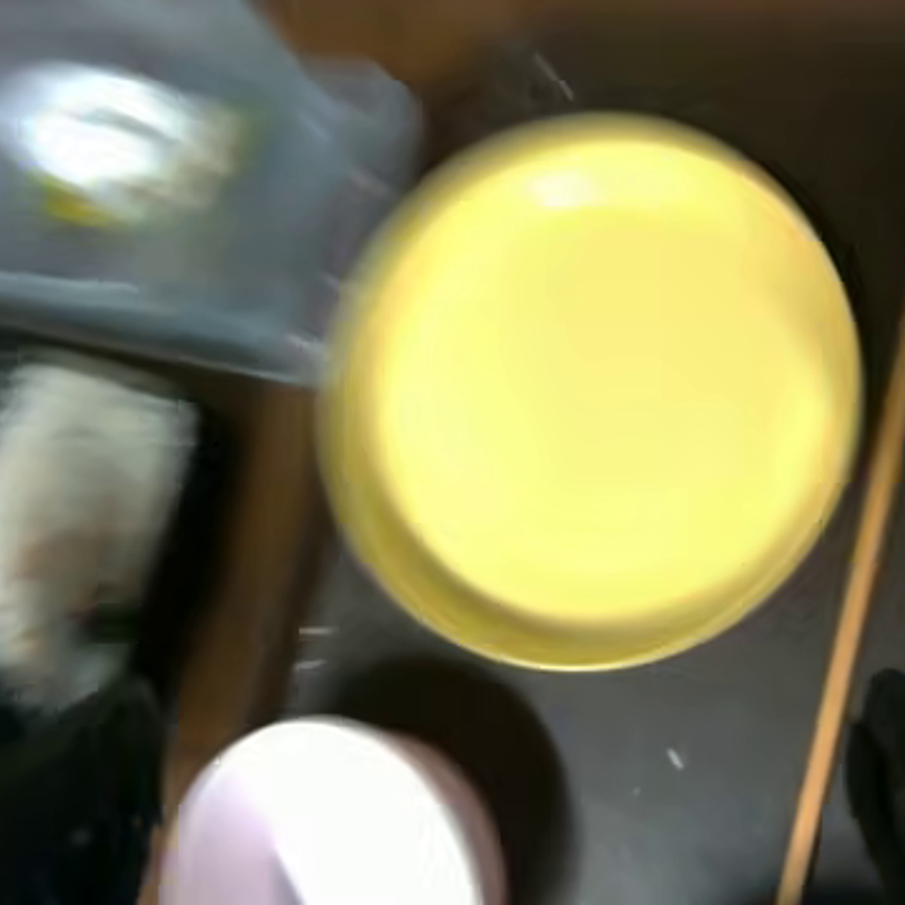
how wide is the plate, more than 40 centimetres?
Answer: nope
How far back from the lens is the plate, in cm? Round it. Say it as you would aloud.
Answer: twenty-nine centimetres
